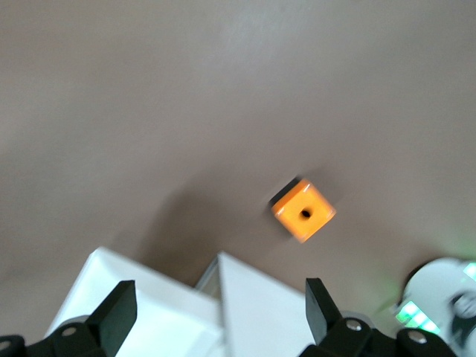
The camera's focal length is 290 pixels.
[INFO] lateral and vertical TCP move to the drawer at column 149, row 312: left 11.7 centimetres and down 15.9 centimetres
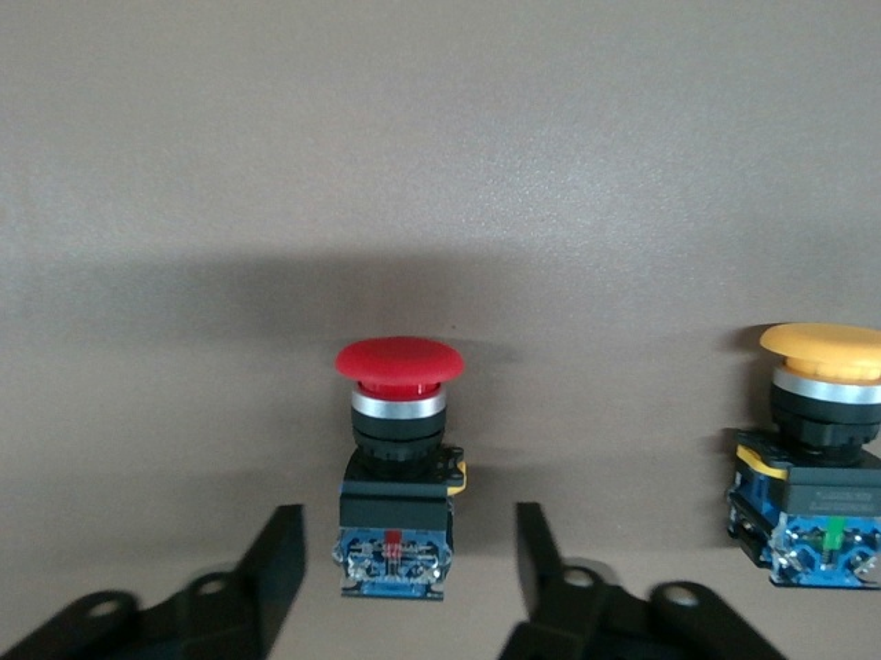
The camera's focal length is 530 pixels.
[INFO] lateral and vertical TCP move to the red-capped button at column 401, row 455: left 0.2 centimetres and up 2.5 centimetres
